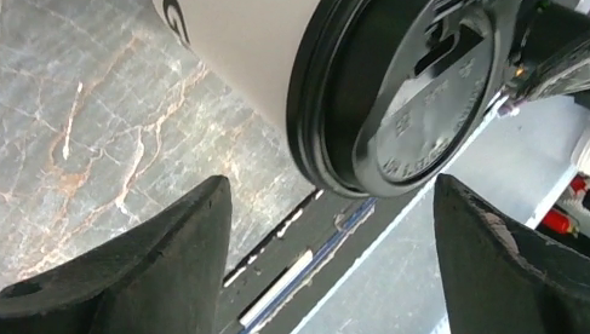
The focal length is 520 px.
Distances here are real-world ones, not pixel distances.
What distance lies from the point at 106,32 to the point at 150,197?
0.296 ft

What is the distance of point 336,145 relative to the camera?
5.32 inches

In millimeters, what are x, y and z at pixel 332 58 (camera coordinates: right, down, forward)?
(10, -28, 131)

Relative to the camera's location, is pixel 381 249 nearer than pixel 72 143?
No

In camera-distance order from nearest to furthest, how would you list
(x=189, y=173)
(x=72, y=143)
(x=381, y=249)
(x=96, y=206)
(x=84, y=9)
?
(x=84, y=9)
(x=72, y=143)
(x=96, y=206)
(x=189, y=173)
(x=381, y=249)

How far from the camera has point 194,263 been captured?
4.35 inches

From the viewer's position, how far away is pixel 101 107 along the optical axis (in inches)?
8.64

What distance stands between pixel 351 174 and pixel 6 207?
0.149 m

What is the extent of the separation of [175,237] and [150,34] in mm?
139

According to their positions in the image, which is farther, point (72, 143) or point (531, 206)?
point (531, 206)

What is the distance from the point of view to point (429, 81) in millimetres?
140

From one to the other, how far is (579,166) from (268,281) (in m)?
0.676

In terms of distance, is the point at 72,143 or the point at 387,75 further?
the point at 72,143

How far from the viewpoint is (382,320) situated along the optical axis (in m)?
0.578

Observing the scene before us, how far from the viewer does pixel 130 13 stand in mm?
206

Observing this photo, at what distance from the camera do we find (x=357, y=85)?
13.0 centimetres

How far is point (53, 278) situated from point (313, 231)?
0.309 metres

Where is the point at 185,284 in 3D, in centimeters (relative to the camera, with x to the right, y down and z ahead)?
(-2.1, 2.2, 10.4)

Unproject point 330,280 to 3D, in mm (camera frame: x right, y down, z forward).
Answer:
(30, 92, 437)

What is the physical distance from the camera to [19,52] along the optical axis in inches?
7.37

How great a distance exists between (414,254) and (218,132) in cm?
34.0

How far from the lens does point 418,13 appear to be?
0.127 m

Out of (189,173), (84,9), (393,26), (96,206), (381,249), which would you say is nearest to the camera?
(393,26)
